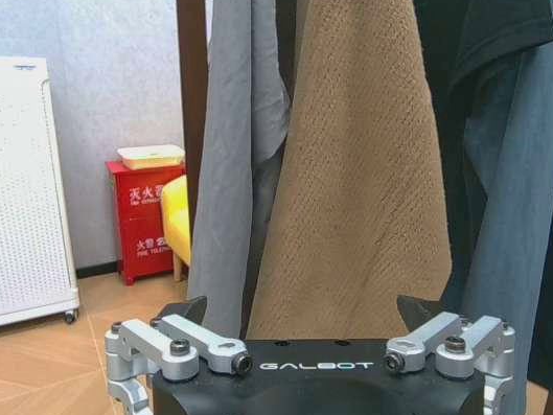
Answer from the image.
Please determine how far apart point (68, 182) and the tan coat located at (358, 161) are. Measure in metres. Answer in JSON.

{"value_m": 1.88}

How far is point (47, 162) away from point (1, 359) in metres? Answer in JSON.

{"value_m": 0.71}

Measured from the camera, is the tan coat located at (358, 161) farther than point (86, 122)? Answer in JSON.

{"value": false}

camera to point (1, 359) distance pls
Measure in metres. Answer in JSON.

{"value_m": 1.45}

Point (68, 182) is further than point (47, 162) by how much in metres? Answer in JSON.

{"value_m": 0.41}

I'd like the distance from the camera to point (21, 26). Measure in metres. Answer in JSON.

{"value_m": 1.70}

How far is point (87, 48) from me, looking through this camera in metres? Answer in JSON.

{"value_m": 1.84}

Quick one: depth of point (54, 400) in metres? Answer in JSON.

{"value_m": 1.25}

